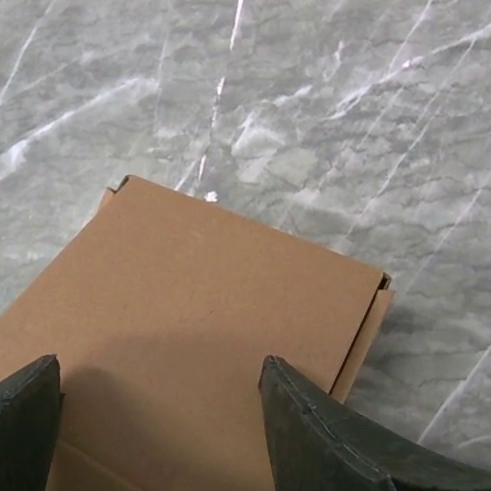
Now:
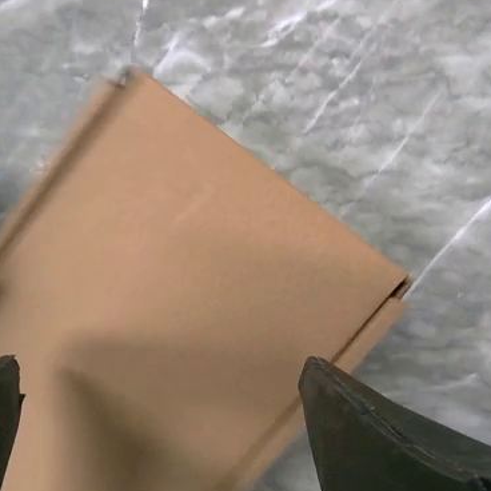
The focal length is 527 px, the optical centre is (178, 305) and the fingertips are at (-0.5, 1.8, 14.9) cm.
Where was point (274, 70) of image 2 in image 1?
[344, 138]
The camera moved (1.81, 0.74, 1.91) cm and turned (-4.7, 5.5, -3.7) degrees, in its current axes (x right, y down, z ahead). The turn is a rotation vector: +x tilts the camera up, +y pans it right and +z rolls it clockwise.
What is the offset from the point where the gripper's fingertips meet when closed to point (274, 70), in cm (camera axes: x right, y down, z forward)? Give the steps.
Same point in image 1: (344, 138)
Lens distortion: small
Corrected for the turn = (344, 138) rotated by (4.7, -5.5, 3.7) degrees = (306, 104)
Disparity in y = 104 − 70 = 34 px
Pixels from centre = 104 − 305 = -201 px
Depth = (focal length × move down − pixels from centre × move ahead) ÷ disparity = (527 × 0.74 − (-201) × 1.91) ÷ 34 = (389.98 − (-383.91)) ÷ 34 = 773.89 ÷ 34 = 22.8 cm
Right of the camera = (x − centre x) × depth ÷ focal length = (274 − 178) × 22.8 ÷ 527 = 4.2 cm
Down from the camera = (y − centre y) × depth ÷ focal length = (70 − 305) × 22.8 ÷ 527 = -10.2 cm
Offset = (right, down, depth) − fingertips = (4.2, -10.2, 22.8) − (-0.5, 1.8, 14.9) = (4.7, -12.0, 7.9) cm
Between the fingers? no
